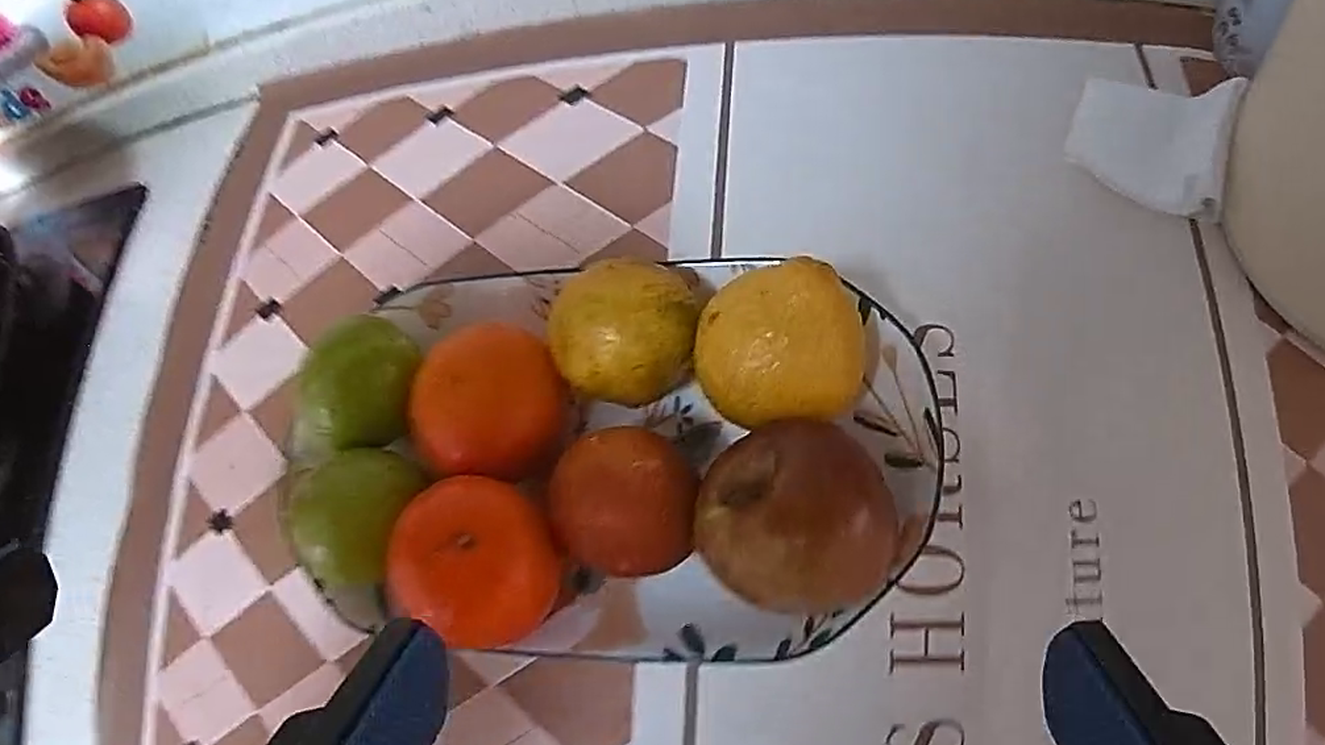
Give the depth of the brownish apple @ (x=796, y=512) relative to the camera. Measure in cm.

Maybe 24.7 cm.

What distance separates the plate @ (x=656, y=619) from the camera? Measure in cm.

The plate @ (x=656, y=619) sits about 29.3 cm away.

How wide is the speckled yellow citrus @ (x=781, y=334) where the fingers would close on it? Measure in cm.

Best guess: 5.9 cm.

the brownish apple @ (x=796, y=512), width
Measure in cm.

That'd be about 6.4 cm.

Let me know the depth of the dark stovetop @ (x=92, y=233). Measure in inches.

Somewhere near 17.8 in.

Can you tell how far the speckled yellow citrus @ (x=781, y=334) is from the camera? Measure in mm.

The camera is 270 mm from the speckled yellow citrus @ (x=781, y=334).

